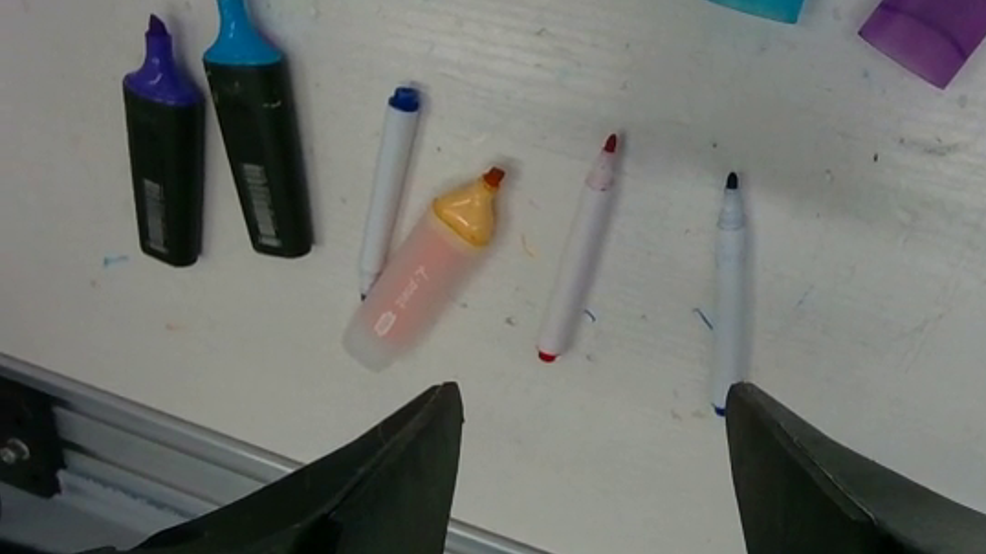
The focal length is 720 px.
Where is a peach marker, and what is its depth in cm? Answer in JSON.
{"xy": [440, 254], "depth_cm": 24.4}
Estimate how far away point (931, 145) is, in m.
0.200
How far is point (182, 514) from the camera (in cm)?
36.8
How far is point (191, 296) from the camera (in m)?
0.305
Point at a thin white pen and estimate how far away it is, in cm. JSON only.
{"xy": [587, 235], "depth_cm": 23.7}
